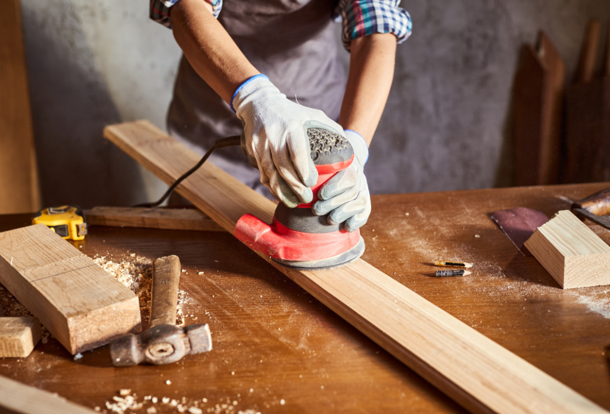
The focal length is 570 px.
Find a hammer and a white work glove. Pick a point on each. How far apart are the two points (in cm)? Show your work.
Hammer: pixel (161, 325), depth ~ 65.4 cm
White work glove: pixel (280, 138), depth ~ 75.4 cm
Offset in the image plane ~ 26.1 cm
Depth offset = 75.4 - 65.4 = 10.0 cm
Total distance = sqrt(offset in the image plane**2 + depth offset**2) = sqrt(26.1**2 + 10.0**2) = 28.0 cm
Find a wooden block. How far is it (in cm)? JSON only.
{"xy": [151, 218], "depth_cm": 97.1}
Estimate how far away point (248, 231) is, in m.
0.803
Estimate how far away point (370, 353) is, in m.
0.670
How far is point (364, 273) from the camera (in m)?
0.768
